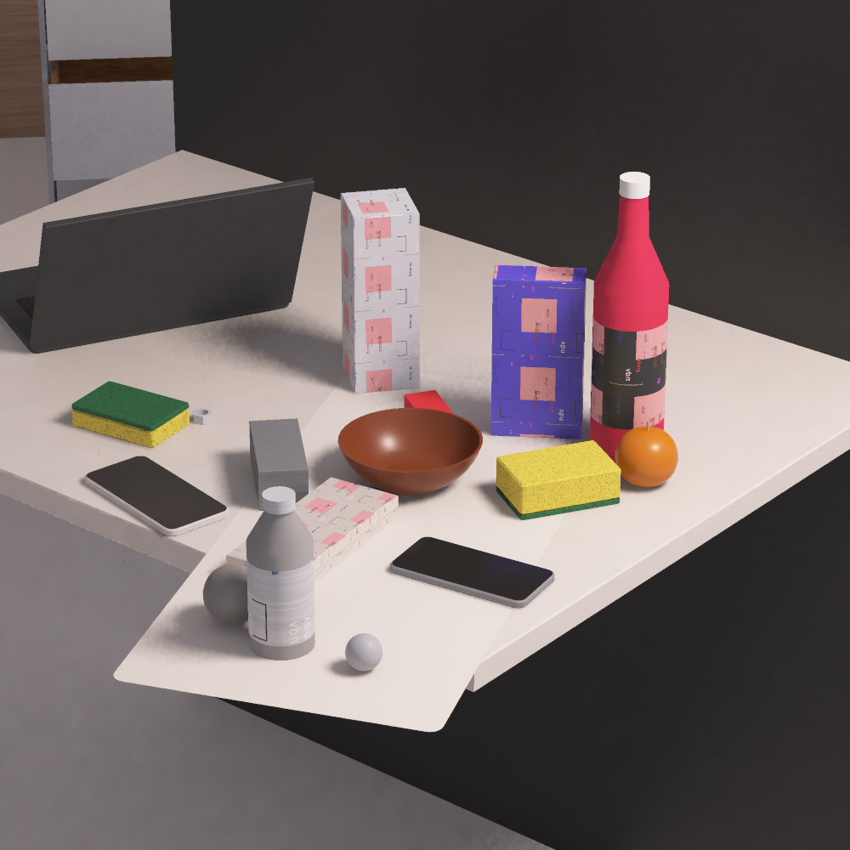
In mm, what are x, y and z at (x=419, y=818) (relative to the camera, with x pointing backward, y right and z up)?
(-4110, -7, -510)

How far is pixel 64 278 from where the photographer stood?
134.35 inches

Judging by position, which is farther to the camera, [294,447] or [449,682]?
[294,447]

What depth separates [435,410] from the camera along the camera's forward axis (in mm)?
3256

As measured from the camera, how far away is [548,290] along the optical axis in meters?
3.227

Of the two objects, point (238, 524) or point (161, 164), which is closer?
point (238, 524)

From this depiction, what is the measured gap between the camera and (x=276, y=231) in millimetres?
3493

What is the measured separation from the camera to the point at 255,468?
3179mm

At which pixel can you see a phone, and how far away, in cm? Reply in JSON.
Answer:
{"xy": [473, 572], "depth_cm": 302.6}

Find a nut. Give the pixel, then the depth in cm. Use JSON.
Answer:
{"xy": [202, 416], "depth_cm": 332.4}

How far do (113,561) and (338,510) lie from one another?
65.77 inches

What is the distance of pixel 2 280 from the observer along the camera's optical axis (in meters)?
3.636

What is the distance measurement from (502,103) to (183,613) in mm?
936

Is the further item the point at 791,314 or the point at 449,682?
the point at 791,314

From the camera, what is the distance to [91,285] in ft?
11.280

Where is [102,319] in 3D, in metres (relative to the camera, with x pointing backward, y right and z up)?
(-3.487, -0.355, 0.116)

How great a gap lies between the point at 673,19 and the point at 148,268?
0.634 meters

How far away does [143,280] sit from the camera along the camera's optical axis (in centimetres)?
346.5

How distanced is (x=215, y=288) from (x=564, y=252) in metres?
0.428
